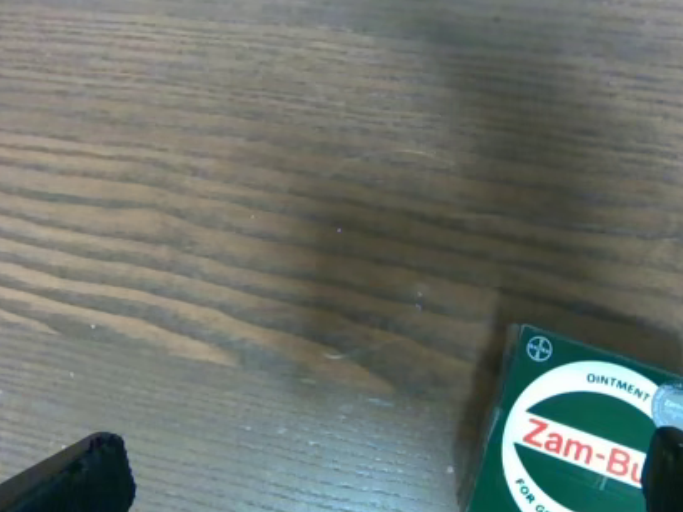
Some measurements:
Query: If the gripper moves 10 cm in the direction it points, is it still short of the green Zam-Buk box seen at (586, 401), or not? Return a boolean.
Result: False
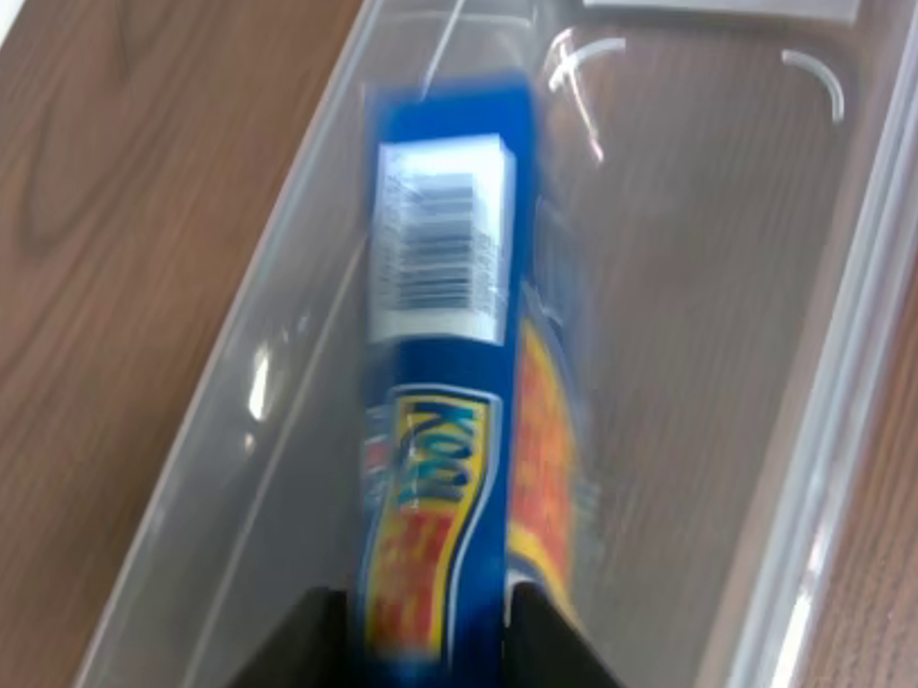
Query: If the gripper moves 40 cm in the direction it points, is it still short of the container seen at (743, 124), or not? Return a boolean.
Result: False
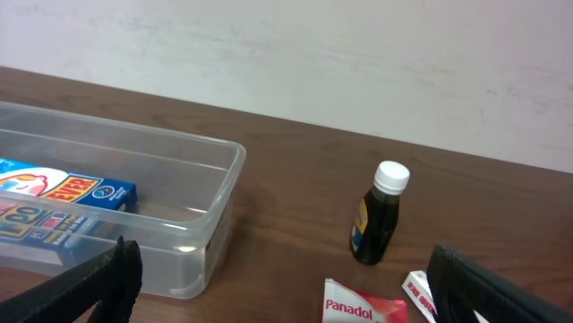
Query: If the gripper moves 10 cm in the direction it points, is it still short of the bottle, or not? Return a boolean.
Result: True
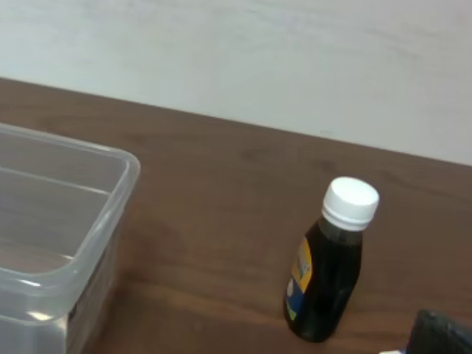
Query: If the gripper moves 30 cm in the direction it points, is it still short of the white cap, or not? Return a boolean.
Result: False
